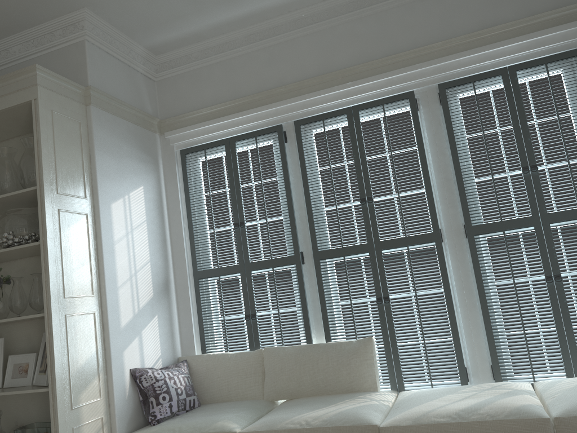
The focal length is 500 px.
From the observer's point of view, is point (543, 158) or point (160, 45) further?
point (160, 45)

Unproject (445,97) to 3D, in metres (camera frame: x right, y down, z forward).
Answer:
(1.03, -0.78, 3.28)

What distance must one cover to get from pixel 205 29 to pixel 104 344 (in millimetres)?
2347

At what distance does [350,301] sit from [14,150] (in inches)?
96.6

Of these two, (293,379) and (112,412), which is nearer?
(112,412)

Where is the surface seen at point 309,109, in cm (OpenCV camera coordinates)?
(15, -78, 363)

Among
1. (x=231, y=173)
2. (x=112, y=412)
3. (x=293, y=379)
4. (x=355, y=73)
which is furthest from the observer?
(x=231, y=173)

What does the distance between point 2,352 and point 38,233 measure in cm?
80

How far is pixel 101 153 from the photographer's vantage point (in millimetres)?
3302

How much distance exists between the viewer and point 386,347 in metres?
3.25

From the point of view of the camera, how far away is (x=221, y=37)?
385 centimetres

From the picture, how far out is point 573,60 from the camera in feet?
10.2

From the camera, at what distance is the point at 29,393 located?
3.19 meters

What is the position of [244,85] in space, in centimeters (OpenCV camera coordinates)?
(-34, -100, 382)

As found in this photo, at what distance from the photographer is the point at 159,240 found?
375 centimetres

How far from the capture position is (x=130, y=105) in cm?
362

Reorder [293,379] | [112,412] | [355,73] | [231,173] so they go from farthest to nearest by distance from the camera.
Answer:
[231,173]
[355,73]
[293,379]
[112,412]

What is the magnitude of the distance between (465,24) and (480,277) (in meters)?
1.66

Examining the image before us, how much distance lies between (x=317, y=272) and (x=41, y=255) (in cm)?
172

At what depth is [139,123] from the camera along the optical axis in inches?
148

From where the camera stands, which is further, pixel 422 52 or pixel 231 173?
pixel 231 173

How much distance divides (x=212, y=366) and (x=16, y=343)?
130 centimetres

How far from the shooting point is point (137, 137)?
372cm
